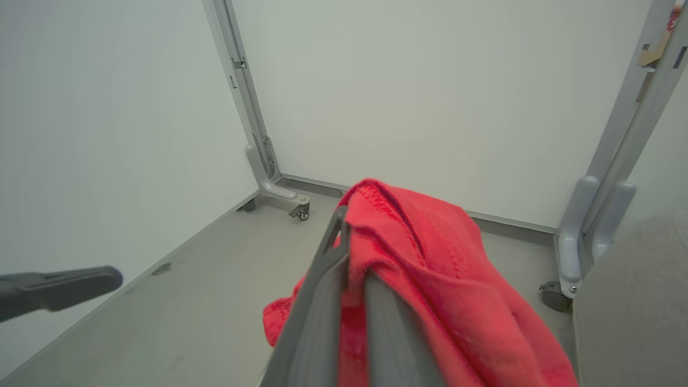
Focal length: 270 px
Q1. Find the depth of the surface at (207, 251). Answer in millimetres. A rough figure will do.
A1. It's about 867 millimetres away.

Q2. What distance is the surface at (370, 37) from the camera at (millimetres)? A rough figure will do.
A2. I'd say 645 millimetres.

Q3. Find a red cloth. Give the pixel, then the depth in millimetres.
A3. (430, 252), 82 millimetres

